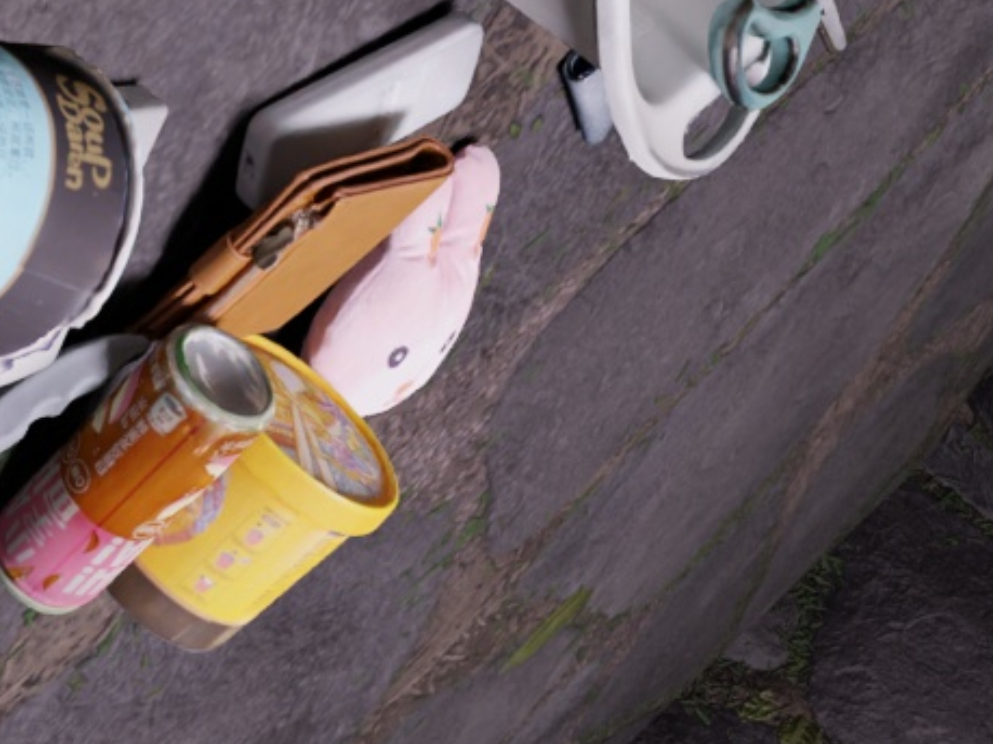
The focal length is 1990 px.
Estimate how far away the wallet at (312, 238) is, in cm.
87.8
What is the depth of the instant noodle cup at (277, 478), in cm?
93.9
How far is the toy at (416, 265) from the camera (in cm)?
102.4
